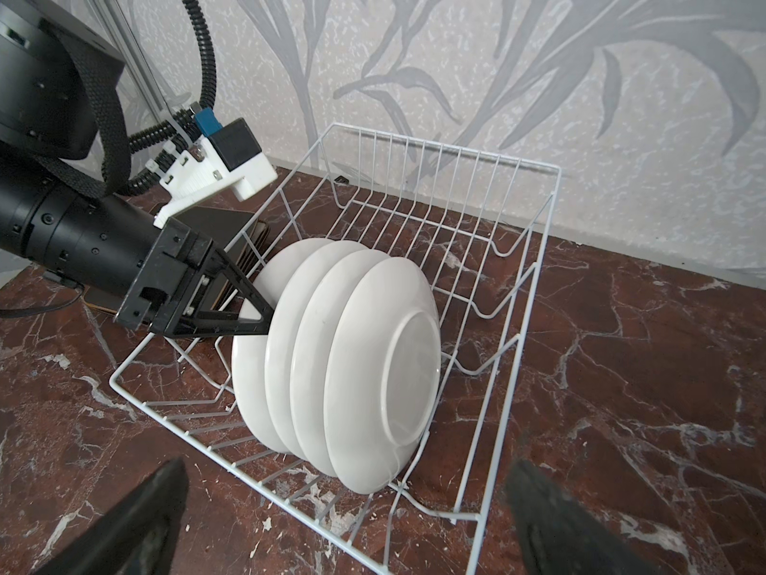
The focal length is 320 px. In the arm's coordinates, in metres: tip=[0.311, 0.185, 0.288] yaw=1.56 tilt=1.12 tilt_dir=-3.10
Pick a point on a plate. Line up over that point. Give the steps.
Plate: at (384, 358)
Where the gripper would land: (368, 530)
Offset right in the image ≈ 0.022 m
Offset up in the image ≈ 0.097 m
Image right, in the arm's axes = (cos(yaw), sin(yaw)) = (cos(1.56), sin(1.56)) = (0.011, 1.000)
Image up, in the arm's axes = (-sin(yaw), cos(yaw)) = (-1.000, 0.011)
Move = offset right × image right + offset up × image up = 0.022 × (0.011, 1.000) + 0.097 × (-1.000, 0.011) = (-0.097, 0.023) m
Target = tip + move = (0.311, 0.185) + (-0.097, 0.023) = (0.214, 0.208) m
Distance to move = √((-0.097)² + 0.023²) = 0.100 m
Lined up before the move (within 0.02 m)? 0.100 ≥ 0.02, so no
